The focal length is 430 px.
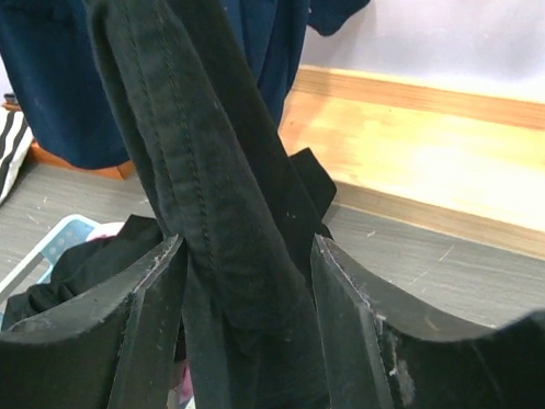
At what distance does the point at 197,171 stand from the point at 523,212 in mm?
538

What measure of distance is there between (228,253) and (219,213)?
1.5 cm

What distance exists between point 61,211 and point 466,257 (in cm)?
59.3

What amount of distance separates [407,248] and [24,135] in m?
0.645

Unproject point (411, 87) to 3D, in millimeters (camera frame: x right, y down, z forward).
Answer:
(216, -183, 673)

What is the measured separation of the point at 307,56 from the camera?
2.571ft

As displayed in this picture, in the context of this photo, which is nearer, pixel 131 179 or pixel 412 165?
pixel 412 165

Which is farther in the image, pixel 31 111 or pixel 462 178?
pixel 462 178

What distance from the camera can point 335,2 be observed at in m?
0.624

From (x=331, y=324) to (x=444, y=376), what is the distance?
0.062 meters

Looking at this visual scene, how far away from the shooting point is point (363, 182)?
1.818ft

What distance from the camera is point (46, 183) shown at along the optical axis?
724 mm

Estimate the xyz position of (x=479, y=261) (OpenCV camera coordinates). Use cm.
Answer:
(24.4, 6.7, 51.8)

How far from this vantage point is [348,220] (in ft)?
1.911

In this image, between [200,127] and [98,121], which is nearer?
[200,127]

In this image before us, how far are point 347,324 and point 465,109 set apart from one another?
650 mm

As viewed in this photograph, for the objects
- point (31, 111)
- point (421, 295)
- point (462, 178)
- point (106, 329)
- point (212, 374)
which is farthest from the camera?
point (462, 178)

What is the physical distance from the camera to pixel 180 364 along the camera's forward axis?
407 mm

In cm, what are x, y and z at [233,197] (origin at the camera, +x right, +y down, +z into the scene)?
(-1.2, -0.2, 13.2)

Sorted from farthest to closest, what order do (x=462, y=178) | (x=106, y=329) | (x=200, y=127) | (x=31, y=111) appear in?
1. (x=462, y=178)
2. (x=31, y=111)
3. (x=200, y=127)
4. (x=106, y=329)

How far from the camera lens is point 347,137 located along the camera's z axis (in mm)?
678

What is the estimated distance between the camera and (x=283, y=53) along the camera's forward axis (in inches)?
23.13

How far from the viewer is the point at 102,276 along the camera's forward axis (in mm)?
407
